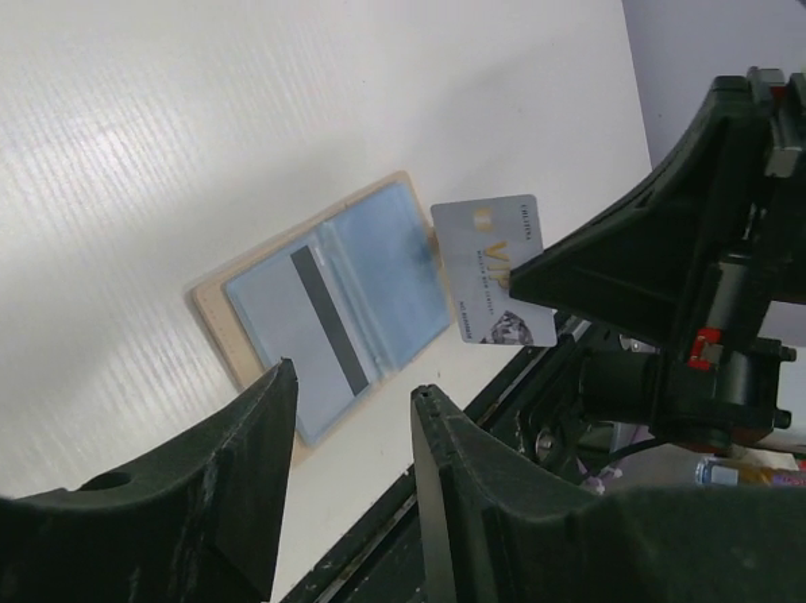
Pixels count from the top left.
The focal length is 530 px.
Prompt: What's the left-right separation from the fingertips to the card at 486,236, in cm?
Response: right: 6.1

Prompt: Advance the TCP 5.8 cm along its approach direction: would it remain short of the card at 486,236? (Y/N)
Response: Y

